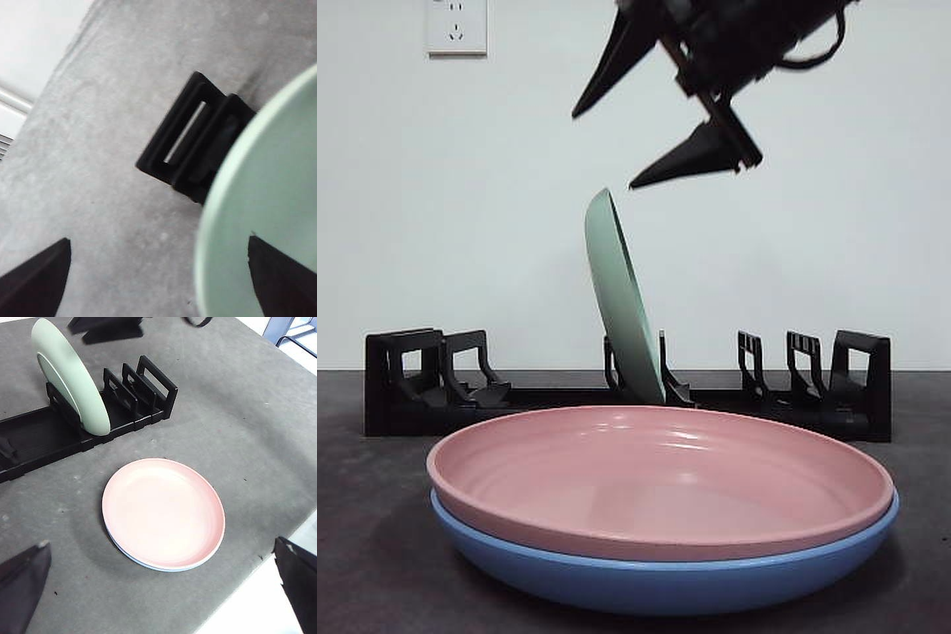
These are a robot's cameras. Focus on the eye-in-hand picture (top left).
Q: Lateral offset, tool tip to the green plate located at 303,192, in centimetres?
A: right by 7.7 centimetres
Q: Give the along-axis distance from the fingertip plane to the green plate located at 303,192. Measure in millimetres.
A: 53 millimetres
